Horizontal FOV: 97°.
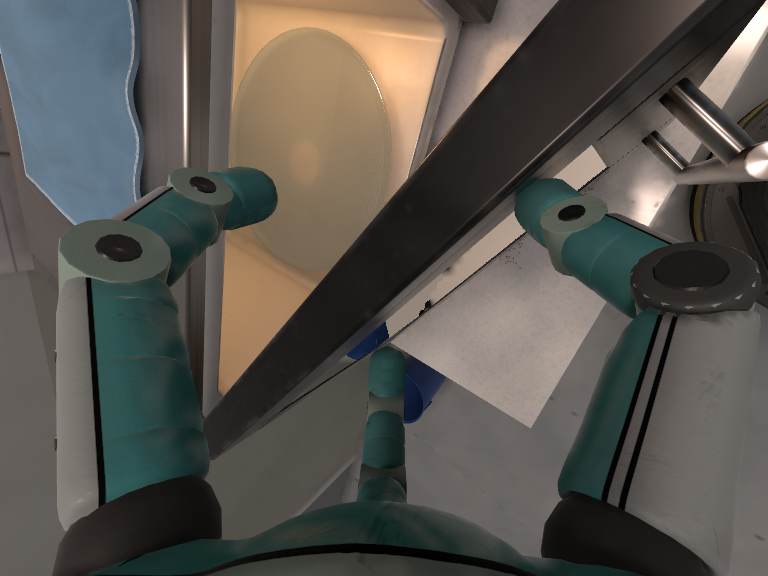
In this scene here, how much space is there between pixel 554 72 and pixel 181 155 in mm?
187

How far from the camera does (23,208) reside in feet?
1.297

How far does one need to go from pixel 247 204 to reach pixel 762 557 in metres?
1.773

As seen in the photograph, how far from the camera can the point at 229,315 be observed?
1.318ft

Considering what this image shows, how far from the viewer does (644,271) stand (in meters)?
0.067

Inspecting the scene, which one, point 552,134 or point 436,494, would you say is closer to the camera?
point 552,134

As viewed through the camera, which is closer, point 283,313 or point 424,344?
point 283,313

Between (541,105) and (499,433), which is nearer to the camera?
(541,105)

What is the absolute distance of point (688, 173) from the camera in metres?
0.194

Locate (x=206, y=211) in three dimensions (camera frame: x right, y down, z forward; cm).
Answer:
(-4.6, -2.0, 8.9)

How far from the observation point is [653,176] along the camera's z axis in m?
0.303

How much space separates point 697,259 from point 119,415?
99 millimetres

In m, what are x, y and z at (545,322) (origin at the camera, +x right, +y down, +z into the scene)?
(0.180, 0.039, 0.382)

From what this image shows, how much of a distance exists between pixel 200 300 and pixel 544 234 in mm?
223

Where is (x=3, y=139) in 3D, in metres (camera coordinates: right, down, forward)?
(-0.432, -0.169, 0.389)

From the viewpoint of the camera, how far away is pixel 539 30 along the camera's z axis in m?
0.089

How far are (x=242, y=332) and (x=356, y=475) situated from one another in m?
2.021

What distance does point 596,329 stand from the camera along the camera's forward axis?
1.172 m

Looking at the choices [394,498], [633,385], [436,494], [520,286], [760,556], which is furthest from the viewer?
[436,494]

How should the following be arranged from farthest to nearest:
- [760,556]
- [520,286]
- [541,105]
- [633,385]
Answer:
[760,556]
[520,286]
[541,105]
[633,385]

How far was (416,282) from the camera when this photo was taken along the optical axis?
0.138 meters

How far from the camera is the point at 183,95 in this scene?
17.7 centimetres

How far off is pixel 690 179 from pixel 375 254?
0.190 metres
